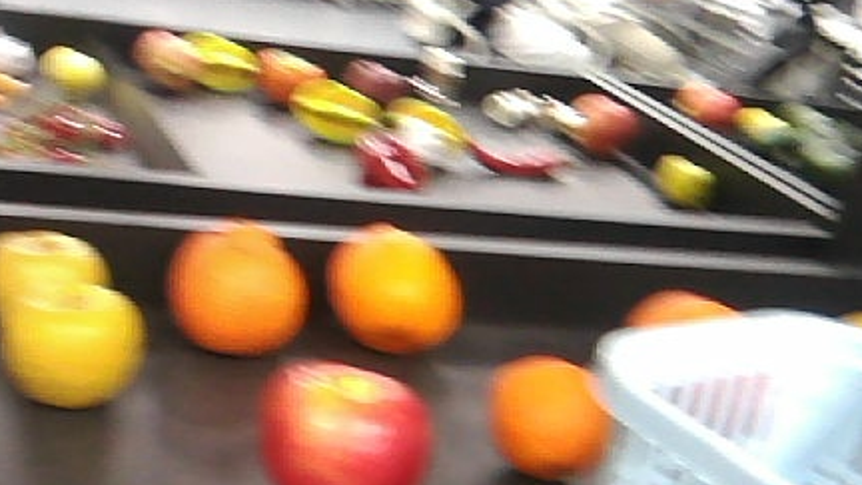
How wide is the red apple at (x=164, y=52), for grasping purposes?
A. 0.05 m
B. 0.07 m
C. 0.11 m
D. 0.03 m
B
i need the depth for the red apple at (x=164, y=52)
A. 0.95 m
B. 1.37 m
B
